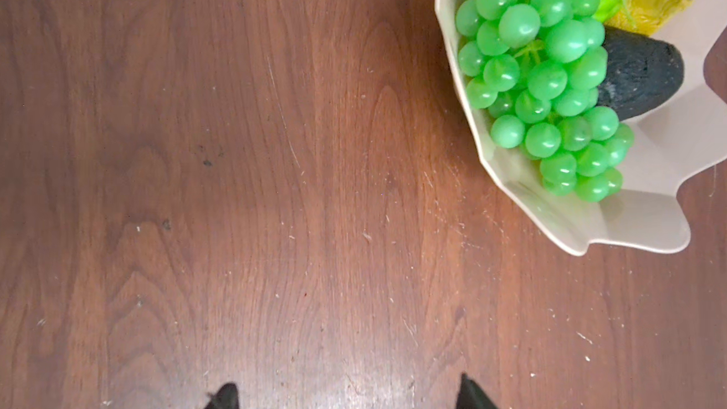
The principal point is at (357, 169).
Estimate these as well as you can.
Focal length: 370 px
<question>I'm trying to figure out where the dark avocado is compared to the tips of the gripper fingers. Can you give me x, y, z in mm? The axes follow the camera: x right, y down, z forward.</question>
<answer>[183, -120, 136]</answer>
